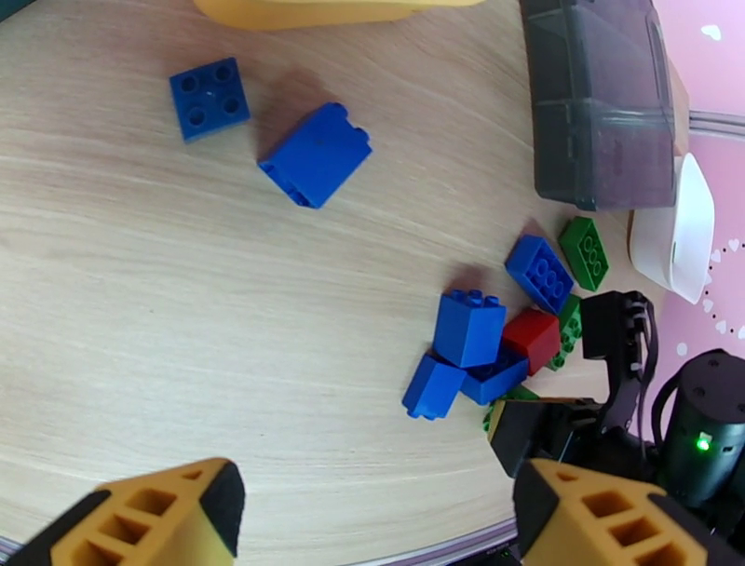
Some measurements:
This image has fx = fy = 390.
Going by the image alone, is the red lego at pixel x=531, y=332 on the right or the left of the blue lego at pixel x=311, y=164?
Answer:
right
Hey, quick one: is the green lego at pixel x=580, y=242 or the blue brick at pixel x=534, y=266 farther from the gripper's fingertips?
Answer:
the green lego
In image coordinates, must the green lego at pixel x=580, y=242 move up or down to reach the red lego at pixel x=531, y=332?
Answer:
down
